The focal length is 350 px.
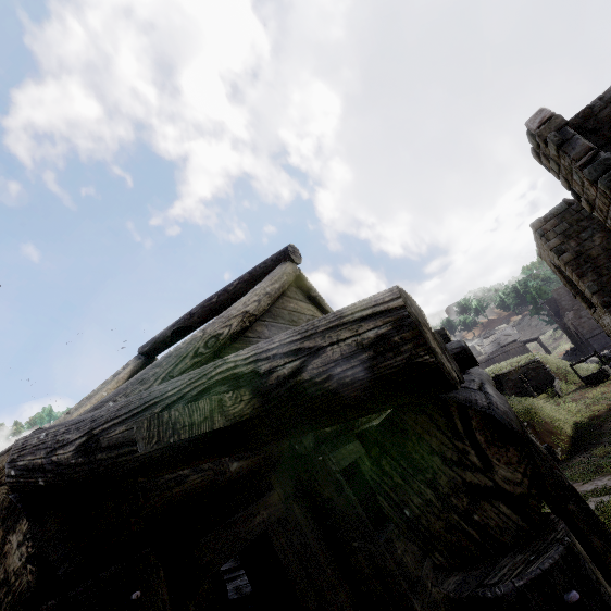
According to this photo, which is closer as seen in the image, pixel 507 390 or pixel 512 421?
pixel 512 421

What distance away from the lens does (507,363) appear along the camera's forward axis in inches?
1238

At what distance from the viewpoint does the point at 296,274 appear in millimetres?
6761

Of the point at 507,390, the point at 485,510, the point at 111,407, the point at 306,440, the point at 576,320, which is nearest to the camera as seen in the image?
the point at 485,510

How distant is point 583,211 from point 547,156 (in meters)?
7.93

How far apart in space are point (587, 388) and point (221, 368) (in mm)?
31422

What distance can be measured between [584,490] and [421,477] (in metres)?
14.6

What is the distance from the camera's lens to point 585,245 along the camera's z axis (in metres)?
14.7

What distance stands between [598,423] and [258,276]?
871 inches

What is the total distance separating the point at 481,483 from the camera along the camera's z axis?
3.66 ft

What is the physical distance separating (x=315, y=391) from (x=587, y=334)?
165 feet

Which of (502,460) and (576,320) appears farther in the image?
(576,320)

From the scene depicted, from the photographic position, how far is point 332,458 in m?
4.04

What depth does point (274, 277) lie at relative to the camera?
5.92 m

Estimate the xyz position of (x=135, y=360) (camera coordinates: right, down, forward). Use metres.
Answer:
(-4.17, 1.36, 8.67)

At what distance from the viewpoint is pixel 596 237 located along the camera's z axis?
47.4 ft

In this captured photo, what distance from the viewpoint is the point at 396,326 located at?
3.79ft

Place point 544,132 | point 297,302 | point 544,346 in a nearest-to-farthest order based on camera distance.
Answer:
point 297,302, point 544,132, point 544,346

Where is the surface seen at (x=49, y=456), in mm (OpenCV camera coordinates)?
(-1333, 788, 1842)

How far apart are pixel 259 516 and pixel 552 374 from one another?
33.0m

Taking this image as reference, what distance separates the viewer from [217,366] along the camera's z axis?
1.52m

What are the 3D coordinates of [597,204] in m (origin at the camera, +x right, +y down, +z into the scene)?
(7.24, -2.48, 8.43)

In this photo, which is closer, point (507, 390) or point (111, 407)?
point (111, 407)
